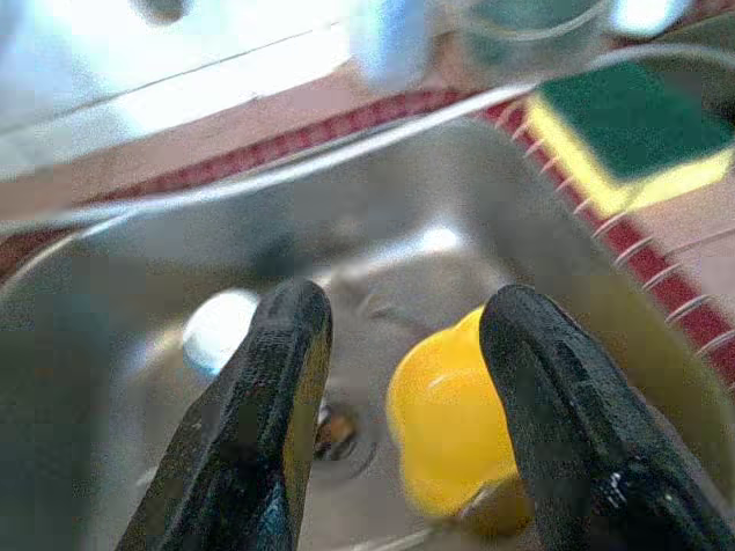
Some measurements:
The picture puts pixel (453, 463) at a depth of 0.303 m.
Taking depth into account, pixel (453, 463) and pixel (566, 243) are 0.158 m apart.
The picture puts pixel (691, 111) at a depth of 0.253 m.
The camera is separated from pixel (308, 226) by 0.391 m.
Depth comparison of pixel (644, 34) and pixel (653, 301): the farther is pixel (644, 34).
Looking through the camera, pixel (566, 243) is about 0.289 m away.
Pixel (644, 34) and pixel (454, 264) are 0.226 m apart.
